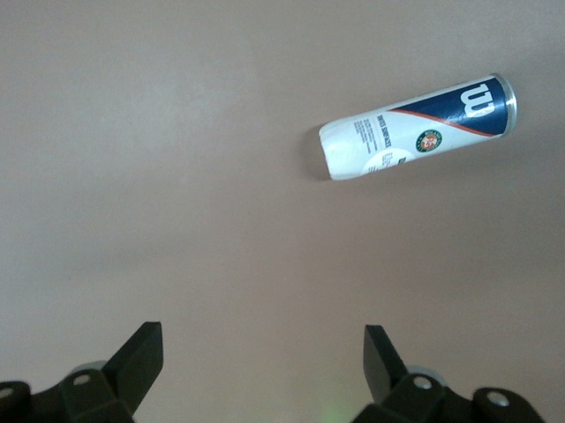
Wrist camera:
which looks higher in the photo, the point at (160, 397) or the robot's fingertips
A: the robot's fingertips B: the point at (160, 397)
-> A
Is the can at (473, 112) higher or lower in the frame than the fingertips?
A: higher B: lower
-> A
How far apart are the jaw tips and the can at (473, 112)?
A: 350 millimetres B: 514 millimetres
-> A
